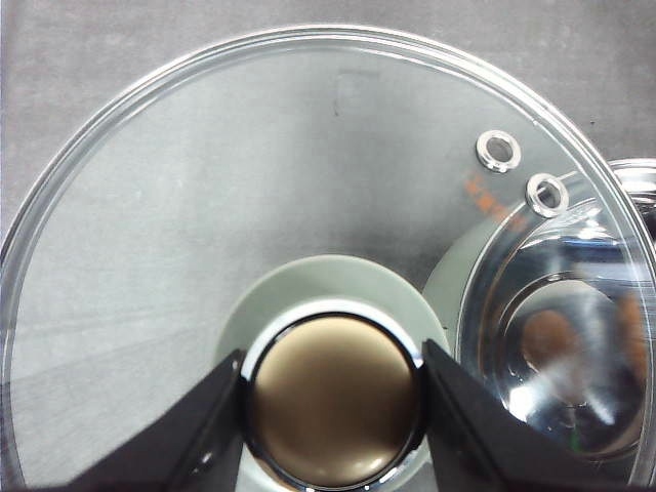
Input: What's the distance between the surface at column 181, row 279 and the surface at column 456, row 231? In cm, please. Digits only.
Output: 24.3
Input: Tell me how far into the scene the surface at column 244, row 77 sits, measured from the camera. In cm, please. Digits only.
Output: 41.2
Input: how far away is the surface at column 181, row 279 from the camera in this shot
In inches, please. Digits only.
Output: 15.7
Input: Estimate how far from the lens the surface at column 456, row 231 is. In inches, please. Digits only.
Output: 16.4
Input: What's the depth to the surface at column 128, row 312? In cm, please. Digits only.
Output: 38.8
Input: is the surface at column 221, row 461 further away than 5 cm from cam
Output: yes
